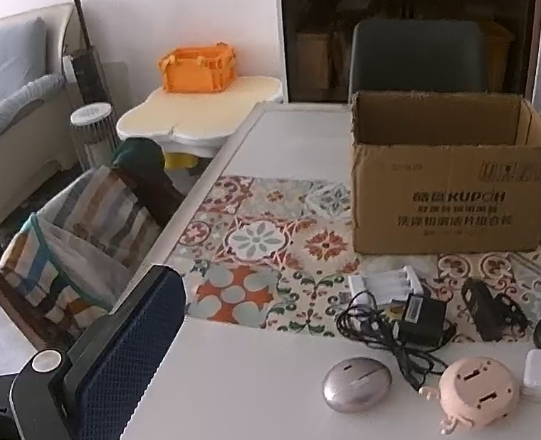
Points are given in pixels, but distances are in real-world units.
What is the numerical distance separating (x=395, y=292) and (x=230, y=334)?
18.2 cm

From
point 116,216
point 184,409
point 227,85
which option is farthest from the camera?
point 227,85

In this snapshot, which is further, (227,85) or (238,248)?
(227,85)

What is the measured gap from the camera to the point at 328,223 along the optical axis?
58.4 centimetres

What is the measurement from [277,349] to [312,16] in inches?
51.00

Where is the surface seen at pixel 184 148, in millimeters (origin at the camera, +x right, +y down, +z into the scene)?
(-300, -234, 1470)

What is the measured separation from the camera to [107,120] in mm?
1608

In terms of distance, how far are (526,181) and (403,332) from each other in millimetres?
209

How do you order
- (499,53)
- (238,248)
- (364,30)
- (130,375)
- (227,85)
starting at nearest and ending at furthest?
1. (130,375)
2. (238,248)
3. (364,30)
4. (499,53)
5. (227,85)

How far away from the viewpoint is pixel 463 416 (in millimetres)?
309

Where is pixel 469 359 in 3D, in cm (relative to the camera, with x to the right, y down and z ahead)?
(16.7, 12.9, 34.5)

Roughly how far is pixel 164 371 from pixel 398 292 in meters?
0.262

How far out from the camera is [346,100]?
154.3 centimetres

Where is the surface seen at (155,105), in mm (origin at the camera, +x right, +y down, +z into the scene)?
(-478, -443, 1694)

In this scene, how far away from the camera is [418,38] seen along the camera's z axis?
105.5 centimetres

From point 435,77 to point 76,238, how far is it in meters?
0.963

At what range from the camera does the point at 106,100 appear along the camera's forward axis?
193.6cm

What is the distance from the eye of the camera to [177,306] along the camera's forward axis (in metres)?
0.111

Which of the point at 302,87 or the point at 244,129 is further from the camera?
the point at 302,87

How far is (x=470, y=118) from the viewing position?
0.522m

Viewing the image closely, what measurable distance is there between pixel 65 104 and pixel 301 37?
1.274 meters

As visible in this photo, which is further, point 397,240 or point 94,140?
point 94,140

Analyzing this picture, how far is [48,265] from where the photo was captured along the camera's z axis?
0.516 m
